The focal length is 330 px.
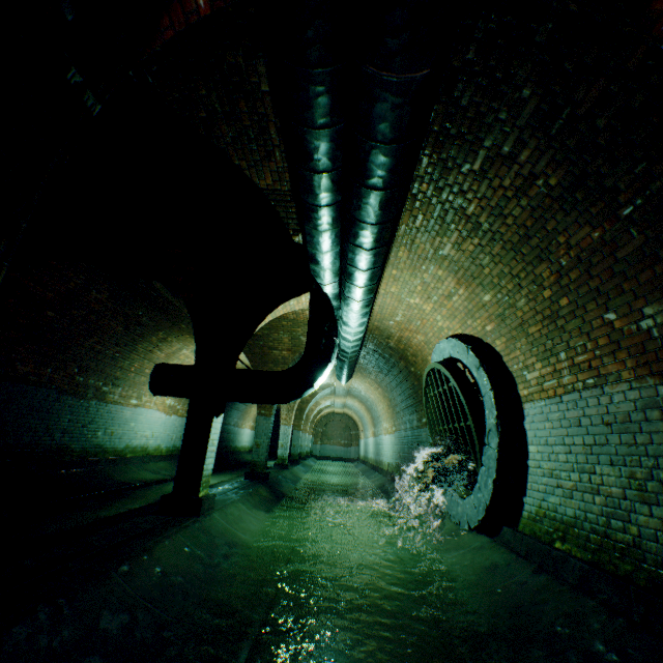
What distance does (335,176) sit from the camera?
3496mm

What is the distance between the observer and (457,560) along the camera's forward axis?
469 centimetres

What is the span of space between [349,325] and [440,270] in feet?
6.72

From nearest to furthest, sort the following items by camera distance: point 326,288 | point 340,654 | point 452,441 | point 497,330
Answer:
point 340,654, point 497,330, point 326,288, point 452,441

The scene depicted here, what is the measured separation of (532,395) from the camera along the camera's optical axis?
14.4 feet

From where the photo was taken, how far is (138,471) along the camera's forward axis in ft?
36.3

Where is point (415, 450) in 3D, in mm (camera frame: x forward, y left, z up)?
(10398, -2648, -3721)

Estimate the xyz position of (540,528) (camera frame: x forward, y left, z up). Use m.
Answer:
(4.09, -2.57, -2.43)

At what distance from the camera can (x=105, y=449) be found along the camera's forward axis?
1020 cm

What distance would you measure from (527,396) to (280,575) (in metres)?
3.87

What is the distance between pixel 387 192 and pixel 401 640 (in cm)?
409

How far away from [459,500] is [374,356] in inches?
247

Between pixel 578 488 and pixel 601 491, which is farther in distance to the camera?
pixel 578 488

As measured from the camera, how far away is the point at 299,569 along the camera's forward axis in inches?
176

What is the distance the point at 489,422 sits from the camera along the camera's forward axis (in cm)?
498

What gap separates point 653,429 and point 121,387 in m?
12.4

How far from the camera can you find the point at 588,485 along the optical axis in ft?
11.0

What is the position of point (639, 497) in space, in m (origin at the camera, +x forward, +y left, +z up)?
(2.80, -2.60, -1.40)

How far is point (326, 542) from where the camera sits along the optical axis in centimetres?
582

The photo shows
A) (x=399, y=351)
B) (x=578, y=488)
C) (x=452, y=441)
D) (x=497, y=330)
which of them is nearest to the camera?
(x=578, y=488)

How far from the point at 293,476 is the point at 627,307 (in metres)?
12.9

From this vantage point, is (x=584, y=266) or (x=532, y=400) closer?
(x=584, y=266)

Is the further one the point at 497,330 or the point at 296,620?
the point at 497,330
